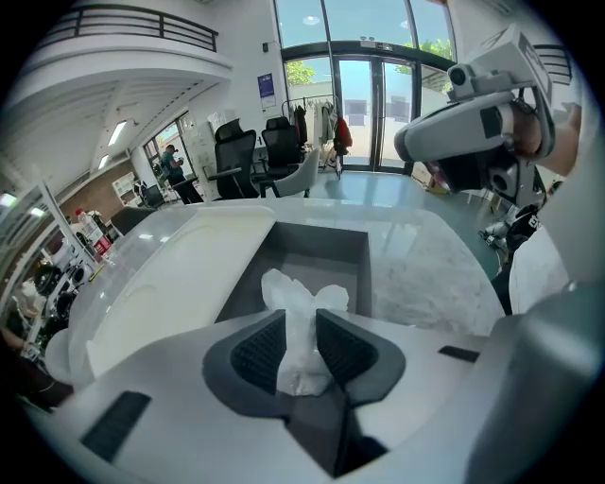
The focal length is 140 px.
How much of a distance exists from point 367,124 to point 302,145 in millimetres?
1313

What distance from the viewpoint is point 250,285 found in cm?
17.7

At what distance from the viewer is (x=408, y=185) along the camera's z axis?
7.208 ft

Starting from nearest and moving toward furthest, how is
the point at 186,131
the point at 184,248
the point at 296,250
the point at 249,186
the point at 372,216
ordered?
1. the point at 184,248
2. the point at 296,250
3. the point at 372,216
4. the point at 249,186
5. the point at 186,131

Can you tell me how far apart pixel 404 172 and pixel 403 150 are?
11.415 ft

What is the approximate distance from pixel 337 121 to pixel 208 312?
297.3 cm

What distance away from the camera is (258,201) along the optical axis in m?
0.390

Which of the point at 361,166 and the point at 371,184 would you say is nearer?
the point at 371,184

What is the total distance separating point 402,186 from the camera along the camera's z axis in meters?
2.175

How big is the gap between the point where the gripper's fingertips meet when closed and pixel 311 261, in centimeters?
9.1

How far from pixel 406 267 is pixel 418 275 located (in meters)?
0.021

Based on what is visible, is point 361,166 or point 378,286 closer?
point 378,286

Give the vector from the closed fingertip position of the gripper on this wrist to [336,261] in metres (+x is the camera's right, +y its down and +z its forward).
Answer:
(0.039, -0.025, 0.083)

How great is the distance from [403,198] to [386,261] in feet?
7.574

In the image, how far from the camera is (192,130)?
2.211 m

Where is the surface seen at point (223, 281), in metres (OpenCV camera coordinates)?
(-0.065, 0.033, 0.106)

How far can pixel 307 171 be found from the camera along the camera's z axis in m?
0.911

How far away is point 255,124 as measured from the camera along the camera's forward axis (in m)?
2.350

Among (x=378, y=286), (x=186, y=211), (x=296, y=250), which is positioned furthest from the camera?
(x=186, y=211)

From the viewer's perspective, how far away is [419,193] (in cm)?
197.5

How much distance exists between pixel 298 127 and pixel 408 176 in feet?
8.281

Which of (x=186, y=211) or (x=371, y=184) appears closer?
(x=186, y=211)

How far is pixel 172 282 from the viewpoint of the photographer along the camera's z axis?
106 mm

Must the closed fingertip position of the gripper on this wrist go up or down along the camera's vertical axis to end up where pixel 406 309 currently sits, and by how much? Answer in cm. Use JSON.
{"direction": "down", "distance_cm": 2.7}

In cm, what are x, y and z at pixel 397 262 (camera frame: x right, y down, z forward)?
(14.1, 3.2, 18.7)

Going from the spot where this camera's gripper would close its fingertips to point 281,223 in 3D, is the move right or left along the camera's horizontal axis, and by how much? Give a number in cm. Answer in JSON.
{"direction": "left", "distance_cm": 3.5}

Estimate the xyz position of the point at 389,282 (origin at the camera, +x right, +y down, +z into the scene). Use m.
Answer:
(0.115, 0.054, 0.166)
